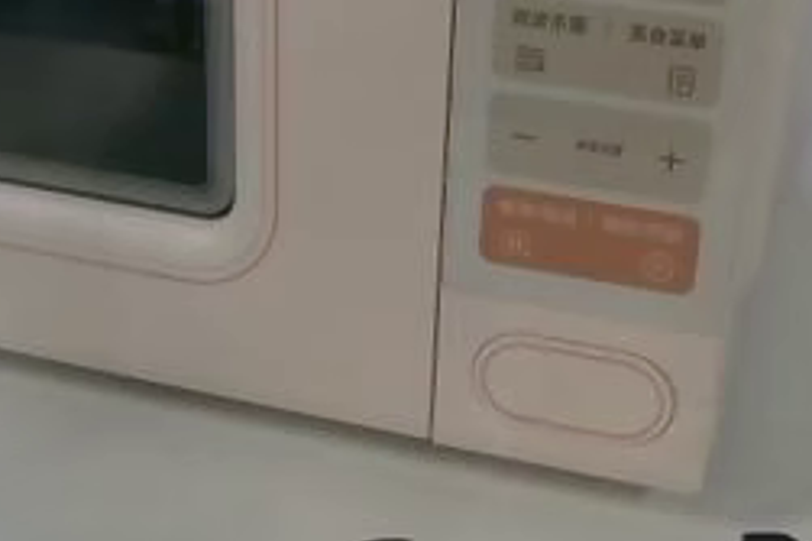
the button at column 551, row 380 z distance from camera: 35.9 cm
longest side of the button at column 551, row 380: 5.6 cm
